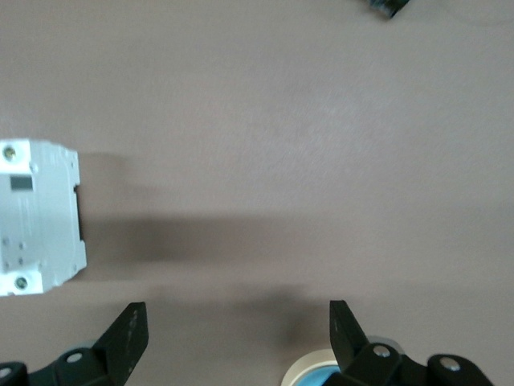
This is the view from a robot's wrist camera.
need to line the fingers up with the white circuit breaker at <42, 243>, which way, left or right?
left
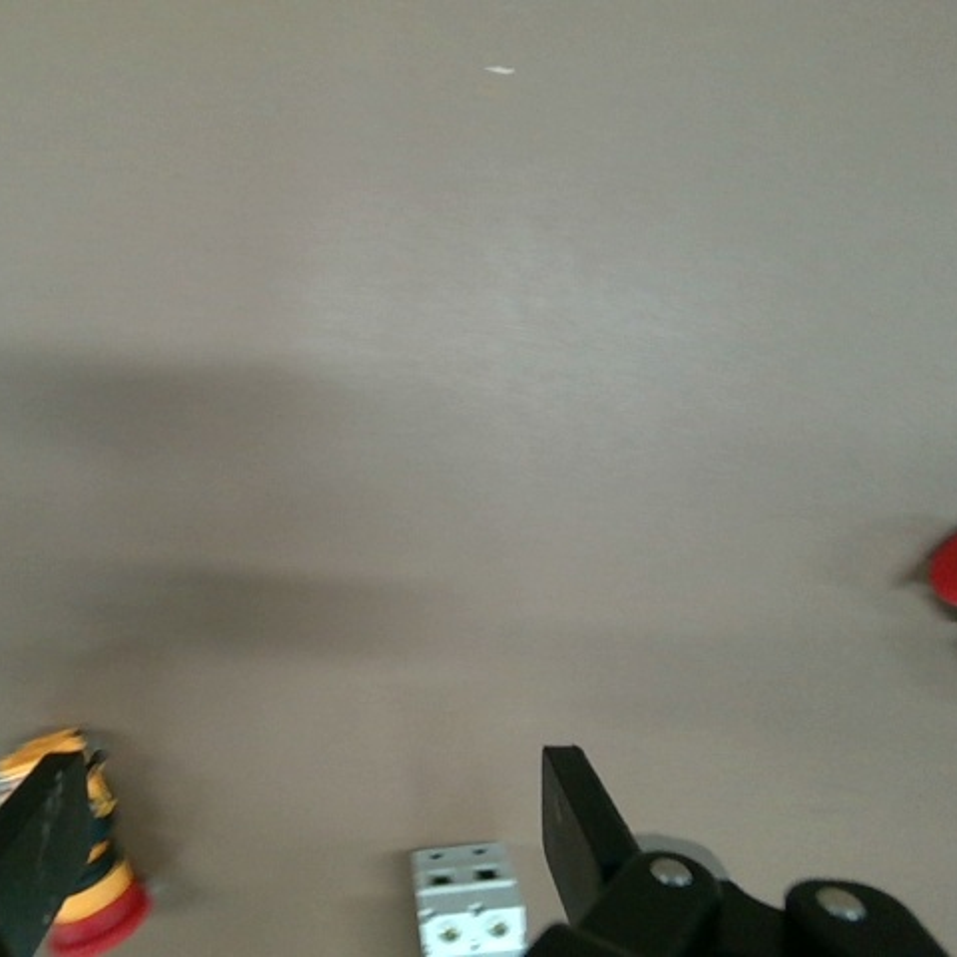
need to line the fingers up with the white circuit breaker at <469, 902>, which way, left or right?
right
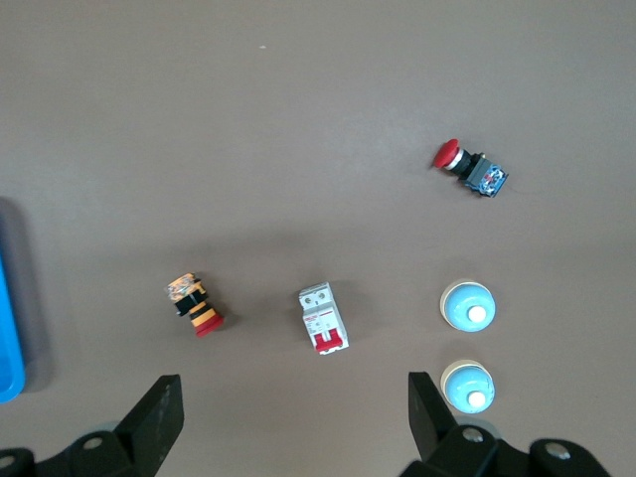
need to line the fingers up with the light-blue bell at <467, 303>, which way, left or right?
right
